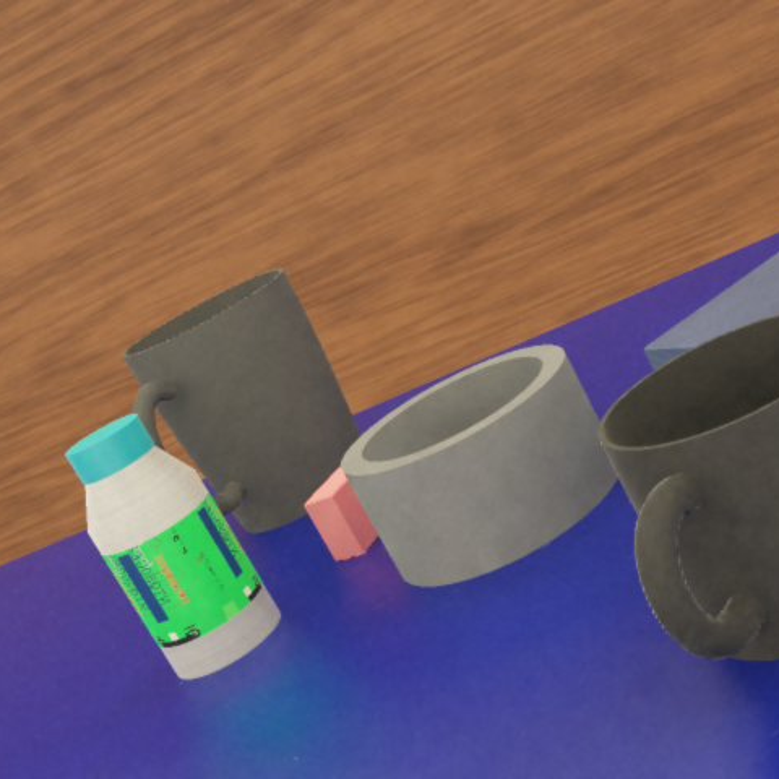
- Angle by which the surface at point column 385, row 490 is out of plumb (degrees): 0
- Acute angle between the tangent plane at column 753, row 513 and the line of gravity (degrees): 0
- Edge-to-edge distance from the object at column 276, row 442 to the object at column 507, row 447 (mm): 109
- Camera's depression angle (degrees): 12
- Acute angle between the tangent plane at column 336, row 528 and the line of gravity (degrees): 0
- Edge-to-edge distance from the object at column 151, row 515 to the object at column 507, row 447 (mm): 54
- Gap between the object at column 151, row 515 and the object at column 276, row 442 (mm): 71
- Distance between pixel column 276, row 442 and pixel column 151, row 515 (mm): 143
